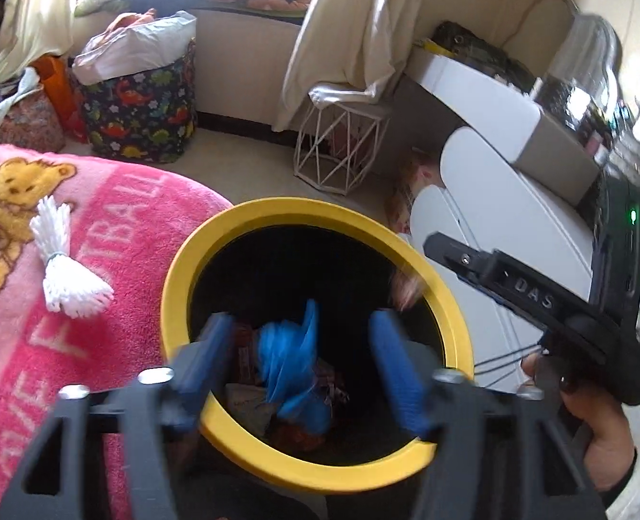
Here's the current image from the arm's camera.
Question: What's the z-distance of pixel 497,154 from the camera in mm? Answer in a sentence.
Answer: The camera is 525 millimeters from pixel 497,154.

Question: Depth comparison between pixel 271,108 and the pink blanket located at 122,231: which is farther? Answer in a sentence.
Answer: Pixel 271,108 is more distant.

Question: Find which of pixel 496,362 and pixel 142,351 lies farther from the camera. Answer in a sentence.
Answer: Pixel 496,362 is further away.

